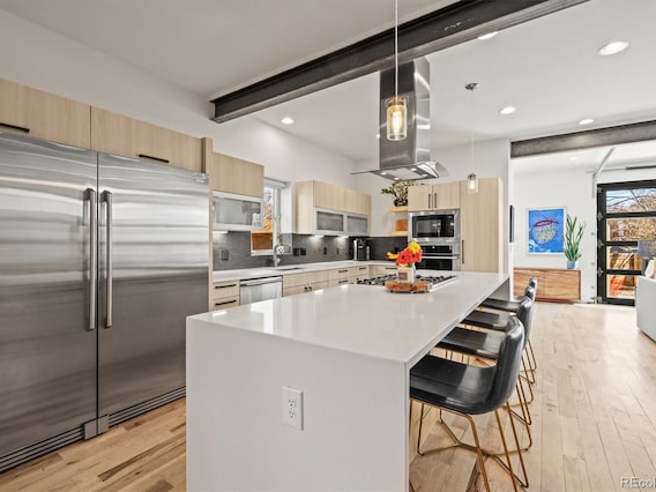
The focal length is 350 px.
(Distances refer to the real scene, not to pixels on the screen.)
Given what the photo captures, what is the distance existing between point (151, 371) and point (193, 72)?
257 centimetres

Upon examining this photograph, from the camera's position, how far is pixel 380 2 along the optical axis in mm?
2261

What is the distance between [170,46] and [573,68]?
11.5 feet

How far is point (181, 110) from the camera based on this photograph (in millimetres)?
3455

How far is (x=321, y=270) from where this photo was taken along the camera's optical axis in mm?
4386

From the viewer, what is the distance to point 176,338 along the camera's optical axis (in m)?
2.70

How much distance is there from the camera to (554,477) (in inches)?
72.4

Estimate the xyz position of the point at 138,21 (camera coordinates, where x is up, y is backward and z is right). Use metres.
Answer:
(1.59, -2.46, -1.34)

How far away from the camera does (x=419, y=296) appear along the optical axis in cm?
220

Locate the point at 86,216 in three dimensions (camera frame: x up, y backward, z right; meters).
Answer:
(0.18, -2.15, -1.50)

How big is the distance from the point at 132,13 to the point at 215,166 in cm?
133

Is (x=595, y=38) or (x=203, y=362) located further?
(x=595, y=38)

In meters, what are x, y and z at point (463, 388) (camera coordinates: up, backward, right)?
(-0.62, -1.52, 0.59)

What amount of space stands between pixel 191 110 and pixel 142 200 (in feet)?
4.98

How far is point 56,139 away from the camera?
2116 millimetres

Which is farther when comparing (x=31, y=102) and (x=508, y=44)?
(x=508, y=44)

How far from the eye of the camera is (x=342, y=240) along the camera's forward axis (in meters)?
6.13

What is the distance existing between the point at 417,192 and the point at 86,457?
4861 mm

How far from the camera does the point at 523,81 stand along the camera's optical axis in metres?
3.40

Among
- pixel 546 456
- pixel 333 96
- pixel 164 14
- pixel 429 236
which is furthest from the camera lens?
pixel 429 236

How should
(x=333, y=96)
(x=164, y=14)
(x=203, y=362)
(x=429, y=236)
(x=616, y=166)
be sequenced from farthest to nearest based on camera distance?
(x=616, y=166), (x=429, y=236), (x=333, y=96), (x=164, y=14), (x=203, y=362)

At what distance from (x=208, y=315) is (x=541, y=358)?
11.9 ft
